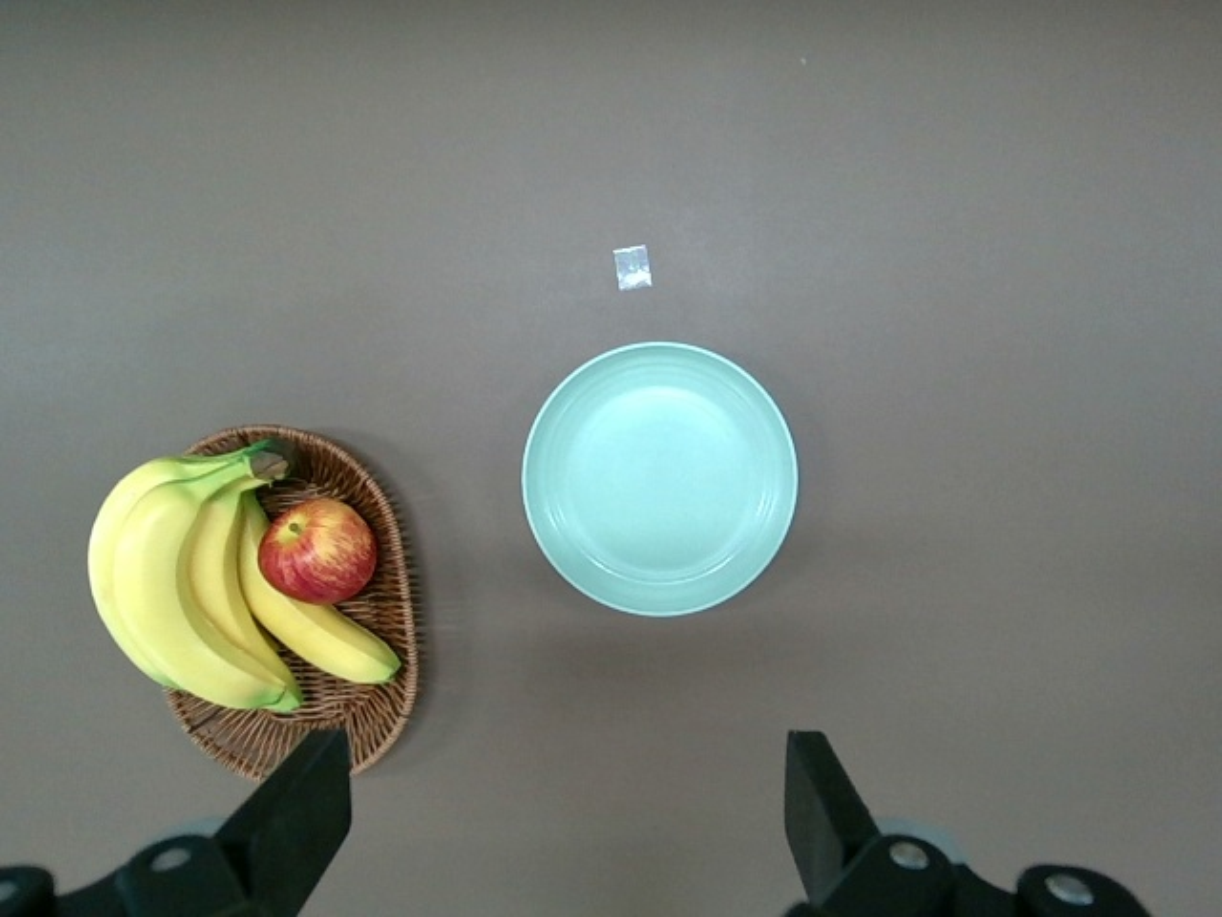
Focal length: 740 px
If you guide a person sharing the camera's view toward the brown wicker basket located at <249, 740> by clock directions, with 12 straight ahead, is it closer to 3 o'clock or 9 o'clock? 9 o'clock
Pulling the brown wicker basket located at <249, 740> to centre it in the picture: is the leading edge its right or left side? Right
